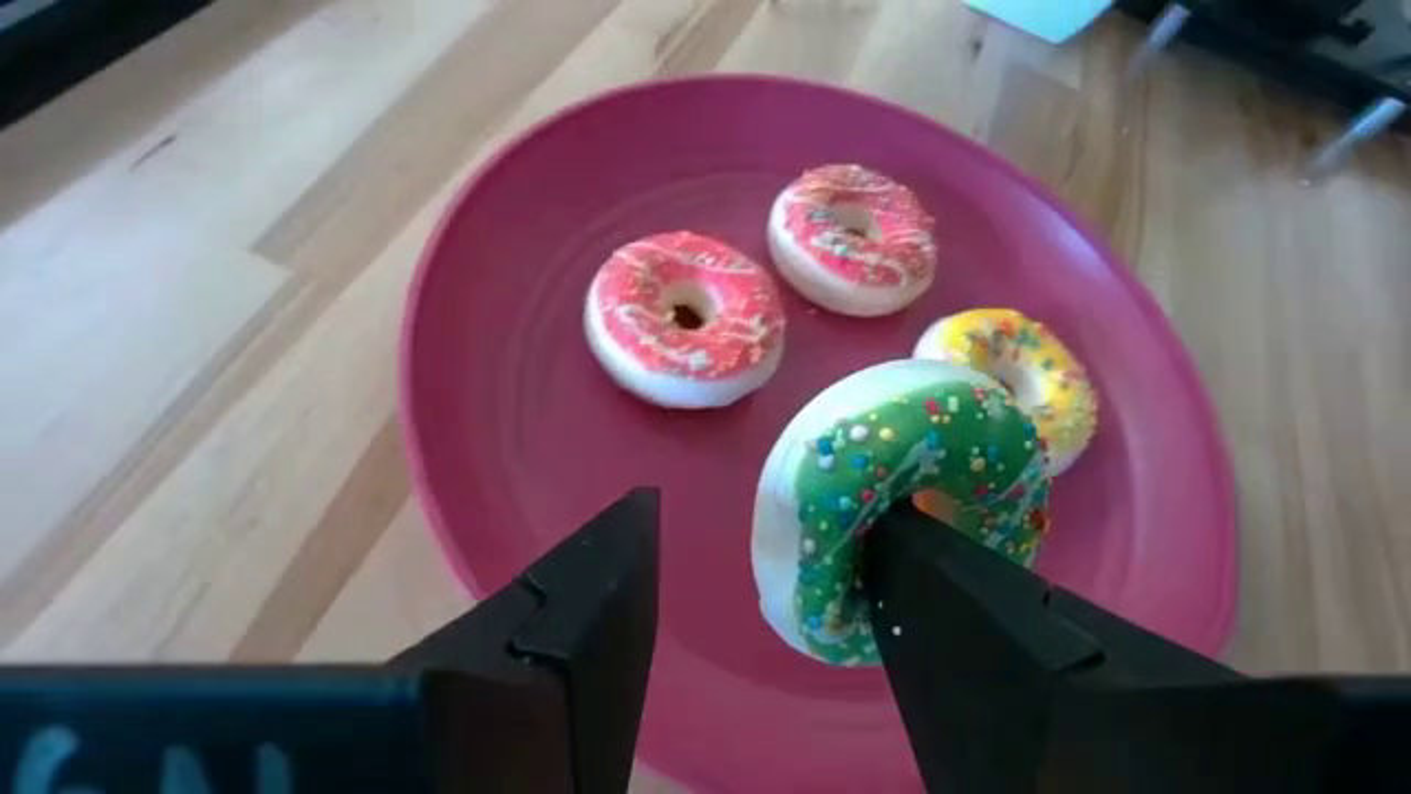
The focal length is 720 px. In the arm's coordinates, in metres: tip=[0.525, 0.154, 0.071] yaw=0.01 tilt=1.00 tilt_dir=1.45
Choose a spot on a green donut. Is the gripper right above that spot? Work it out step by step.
Green donut: pixel (838, 492)
Spot straight below the gripper: (777, 528)
Error right in the image ≈ 0.004 m
Error up in the image ≈ -0.003 m
Image right, in the arm's axes = (cos(yaw), sin(yaw)) = (cos(0.01), sin(0.01)) = (1.000, 0.010)
Image up, in the arm's axes = (-sin(yaw), cos(yaw)) = (-0.010, 1.000)
Move = error right × image right + error up × image up = 0.004 × (1.000, 0.010) + (-0.003) × (-0.010, 1.000) = (0.004, -0.003) m
New position = tip + move = (0.525, 0.154) + (0.004, -0.003) = (0.529, 0.151) m
Distance to move = √(0.004² + (-0.003)²) = 0.005 m
Lined up (within 0.02 m)? 0.005 < 0.02, so yes
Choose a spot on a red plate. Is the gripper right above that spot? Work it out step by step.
Red plate: pixel (508, 420)
Spot straight below the gripper: (777, 528)
Error right in the image ≈ -0.049 m
Error up in the image ≈ 0.044 m
Image right, in the arm's axes = (cos(yaw), sin(yaw)) = (cos(0.01), sin(0.01)) = (1.000, 0.010)
Image up, in the arm's axes = (-sin(yaw), cos(yaw)) = (-0.010, 1.000)
Move = error right × image right + error up × image up = -0.049 × (1.000, 0.010) + 0.044 × (-0.010, 1.000) = (-0.049, 0.044) m
New position = tip + move = (0.525, 0.154) + (-0.049, 0.044) = (0.476, 0.198) m
Distance to move = √((-0.049)² + 0.044²) = 0.066 m
Lined up (within 0.02 m)? 0.066 ≥ 0.02, so no
